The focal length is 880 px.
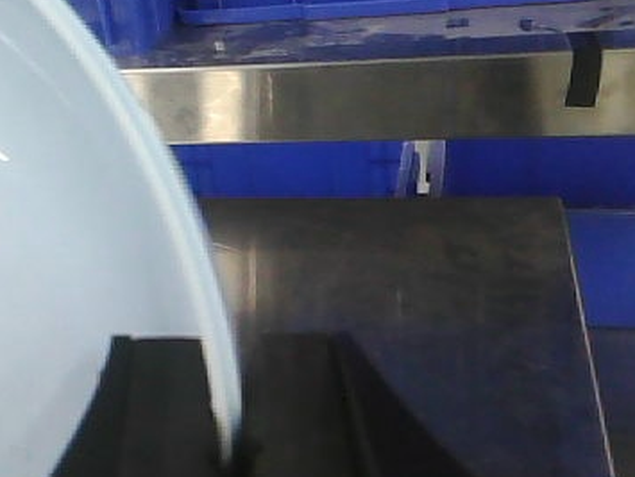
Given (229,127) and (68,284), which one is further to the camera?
(229,127)

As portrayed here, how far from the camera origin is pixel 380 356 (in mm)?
491

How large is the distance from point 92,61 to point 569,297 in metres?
0.441

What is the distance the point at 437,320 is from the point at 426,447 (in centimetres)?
42.5

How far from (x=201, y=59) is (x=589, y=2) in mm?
315

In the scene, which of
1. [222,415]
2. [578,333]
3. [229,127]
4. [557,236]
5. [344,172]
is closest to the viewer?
[222,415]

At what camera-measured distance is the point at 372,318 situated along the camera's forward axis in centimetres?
52.3

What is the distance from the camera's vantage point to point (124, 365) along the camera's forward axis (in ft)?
0.356

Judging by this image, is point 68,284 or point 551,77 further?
point 551,77

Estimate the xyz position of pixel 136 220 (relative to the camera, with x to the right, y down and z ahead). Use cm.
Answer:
(-2.7, -0.3, 13.0)

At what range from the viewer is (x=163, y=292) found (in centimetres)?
12.9

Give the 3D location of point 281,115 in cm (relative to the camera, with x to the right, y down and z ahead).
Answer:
(-2.5, -8.8, 62.8)

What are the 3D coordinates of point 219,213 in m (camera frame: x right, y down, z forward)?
(-0.072, -0.018, 0.652)

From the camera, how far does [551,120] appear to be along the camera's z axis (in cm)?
59.8

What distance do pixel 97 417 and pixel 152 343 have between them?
0.054ft

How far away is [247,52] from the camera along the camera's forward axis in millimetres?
655

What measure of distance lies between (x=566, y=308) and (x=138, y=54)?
14.65 inches

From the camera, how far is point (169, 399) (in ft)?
0.334

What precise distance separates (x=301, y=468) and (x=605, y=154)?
3.830ft

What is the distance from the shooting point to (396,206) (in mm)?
636

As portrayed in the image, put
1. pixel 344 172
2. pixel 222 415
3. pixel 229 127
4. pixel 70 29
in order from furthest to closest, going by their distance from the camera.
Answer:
1. pixel 344 172
2. pixel 229 127
3. pixel 70 29
4. pixel 222 415

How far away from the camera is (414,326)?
512 millimetres

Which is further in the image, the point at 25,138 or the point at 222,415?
the point at 25,138
